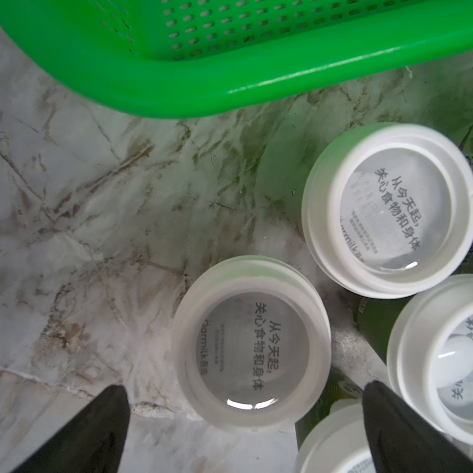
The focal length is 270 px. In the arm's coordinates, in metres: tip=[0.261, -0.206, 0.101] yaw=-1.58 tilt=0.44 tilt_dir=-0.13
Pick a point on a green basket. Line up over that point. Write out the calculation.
Green basket: pixel (132, 61)
Where the gripper would land: (237, 317)
Gap right in the image ≈ -0.036 m
Gap up in the image ≈ 0.105 m
Image right, in the arm's axes = (cos(yaw), sin(yaw)) = (cos(-1.58), sin(-1.58)) = (-0.009, -1.000)
Image up, in the arm's axes = (-sin(yaw), cos(yaw)) = (1.000, -0.009)
Move = gap right × image right + gap up × image up = -0.036 × (-0.009, -1.000) + 0.105 × (1.000, -0.009) = (0.105, 0.035) m
Target = tip + move = (0.261, -0.206) + (0.105, 0.035) = (0.366, -0.171) m
Length of the move = √(0.105² + 0.035²) = 0.111 m
Lined up already (within 0.02 m)? 0.111 ≥ 0.02, so no
